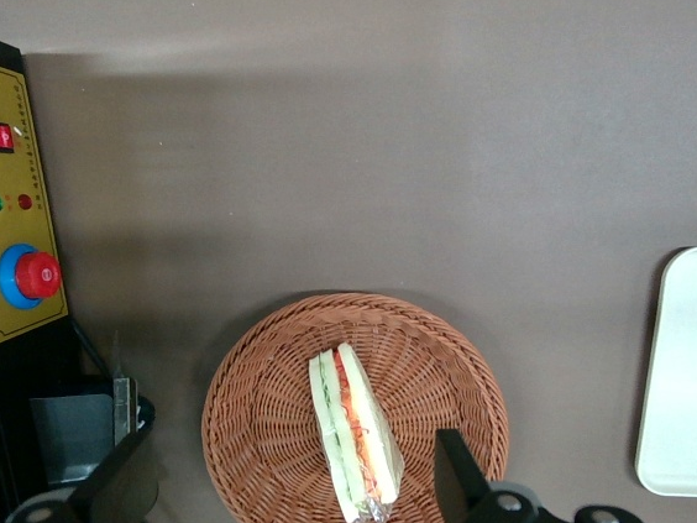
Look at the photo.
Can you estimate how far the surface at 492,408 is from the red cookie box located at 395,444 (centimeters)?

not in frame

